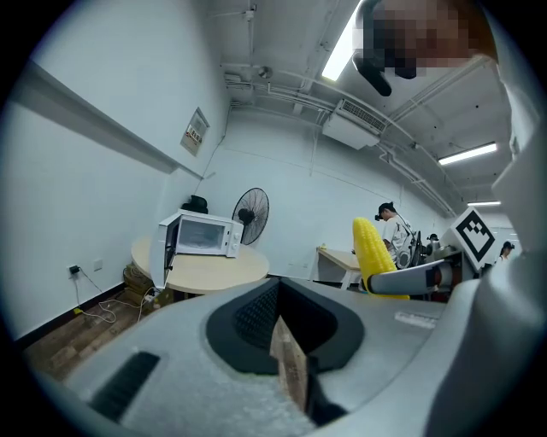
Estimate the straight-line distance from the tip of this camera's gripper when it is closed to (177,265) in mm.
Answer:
703

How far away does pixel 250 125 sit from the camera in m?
2.104

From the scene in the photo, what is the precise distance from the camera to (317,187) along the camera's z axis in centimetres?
228.6

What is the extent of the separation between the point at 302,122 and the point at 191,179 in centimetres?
228.3

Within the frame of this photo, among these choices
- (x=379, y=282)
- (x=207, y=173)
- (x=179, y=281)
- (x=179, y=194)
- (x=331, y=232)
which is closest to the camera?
(x=379, y=282)

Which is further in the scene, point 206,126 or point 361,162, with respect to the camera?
point 361,162

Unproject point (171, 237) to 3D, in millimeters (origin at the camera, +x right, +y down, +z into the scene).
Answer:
(-491, 100, 505)

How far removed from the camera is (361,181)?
7.884 feet

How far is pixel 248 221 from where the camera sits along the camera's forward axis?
5.588 ft

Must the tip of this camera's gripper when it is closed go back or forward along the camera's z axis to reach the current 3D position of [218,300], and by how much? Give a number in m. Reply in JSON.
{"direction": "back", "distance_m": 0.046}

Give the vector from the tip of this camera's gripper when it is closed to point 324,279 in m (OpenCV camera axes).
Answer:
(0.948, 1.199, 2.209)

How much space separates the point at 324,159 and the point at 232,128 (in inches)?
72.12

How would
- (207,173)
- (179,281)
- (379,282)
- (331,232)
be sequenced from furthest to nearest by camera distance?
(331,232) → (207,173) → (179,281) → (379,282)

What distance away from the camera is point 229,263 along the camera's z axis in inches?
30.94

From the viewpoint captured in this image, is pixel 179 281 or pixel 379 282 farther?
pixel 179 281

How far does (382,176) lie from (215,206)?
364.4cm

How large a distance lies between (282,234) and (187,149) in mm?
1906

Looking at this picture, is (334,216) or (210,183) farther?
(334,216)

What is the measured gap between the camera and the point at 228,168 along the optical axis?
2.072 metres

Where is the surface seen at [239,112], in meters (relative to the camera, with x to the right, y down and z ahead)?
(-0.707, -2.041, 2.064)

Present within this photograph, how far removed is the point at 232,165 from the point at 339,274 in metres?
2.938

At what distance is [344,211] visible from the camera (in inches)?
93.20

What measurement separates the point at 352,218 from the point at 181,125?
10.176ft

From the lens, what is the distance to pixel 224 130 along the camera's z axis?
2042 millimetres

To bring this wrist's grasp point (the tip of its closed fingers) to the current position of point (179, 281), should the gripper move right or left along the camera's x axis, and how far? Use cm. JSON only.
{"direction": "left", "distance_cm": 41.7}

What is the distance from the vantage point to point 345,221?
237.5 centimetres

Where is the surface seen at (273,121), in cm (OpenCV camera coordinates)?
(-4.0, -182.7, 214.9)
